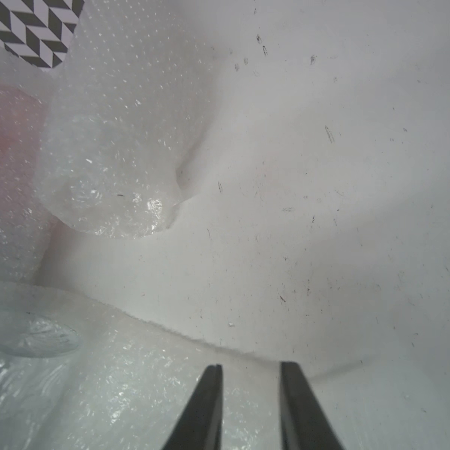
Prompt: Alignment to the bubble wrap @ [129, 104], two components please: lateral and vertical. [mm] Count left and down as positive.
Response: +76, -82

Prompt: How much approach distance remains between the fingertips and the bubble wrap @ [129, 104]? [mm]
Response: 141

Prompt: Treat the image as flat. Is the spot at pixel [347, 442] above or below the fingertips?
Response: below

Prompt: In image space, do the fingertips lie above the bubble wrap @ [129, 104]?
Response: no

